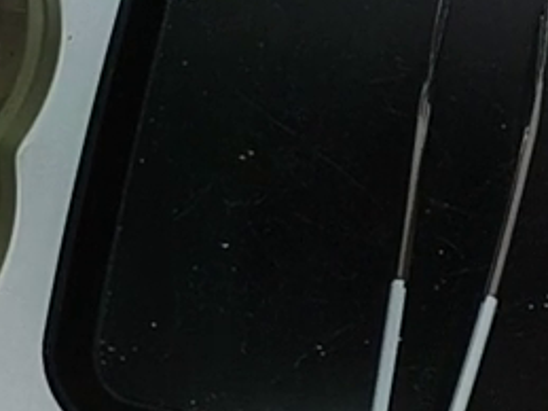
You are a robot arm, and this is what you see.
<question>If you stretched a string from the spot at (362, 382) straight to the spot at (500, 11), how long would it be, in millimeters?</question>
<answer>181</answer>
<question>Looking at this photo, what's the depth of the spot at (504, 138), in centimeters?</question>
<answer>31.2</answer>
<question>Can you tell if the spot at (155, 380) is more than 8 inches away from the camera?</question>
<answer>Yep</answer>
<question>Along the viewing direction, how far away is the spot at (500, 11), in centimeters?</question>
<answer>32.2</answer>
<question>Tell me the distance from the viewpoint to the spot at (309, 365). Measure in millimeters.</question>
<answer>309</answer>
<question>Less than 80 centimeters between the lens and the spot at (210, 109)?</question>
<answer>Yep</answer>
